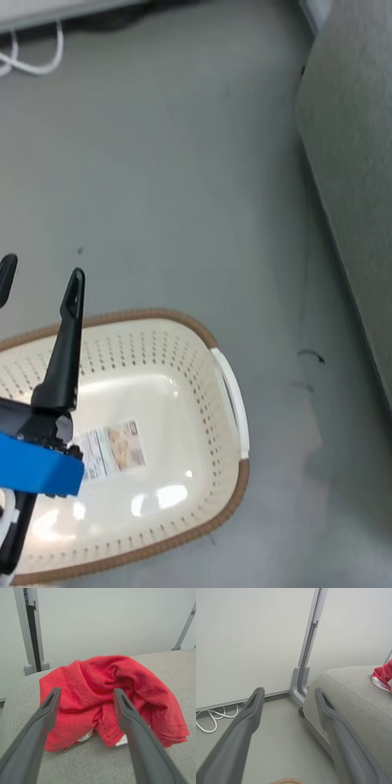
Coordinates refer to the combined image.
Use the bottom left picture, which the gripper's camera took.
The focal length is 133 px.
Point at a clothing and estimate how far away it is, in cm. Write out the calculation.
Location: (105, 674)
Edges: (112, 655), (115, 745)
Span in pixels = √((115 − 112)² + (745 − 655)²) = 90 px
Real span ≈ 11.6 cm
Depth = focal length × real span / span in pixels = 133 × 11.6 / 90 = 17.1 cm
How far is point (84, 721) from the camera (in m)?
0.165
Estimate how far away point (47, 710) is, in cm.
8.1
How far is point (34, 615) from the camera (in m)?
0.514
